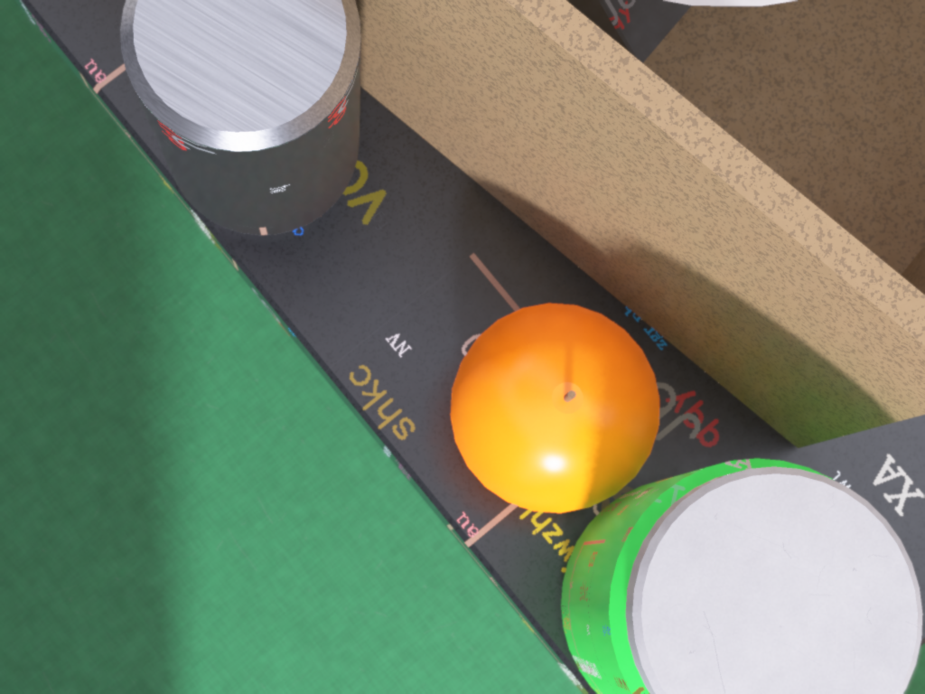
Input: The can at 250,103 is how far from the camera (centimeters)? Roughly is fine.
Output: 44 cm.
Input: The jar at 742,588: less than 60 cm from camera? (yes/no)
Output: Yes.
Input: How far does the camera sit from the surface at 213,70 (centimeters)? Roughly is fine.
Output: 44 cm.
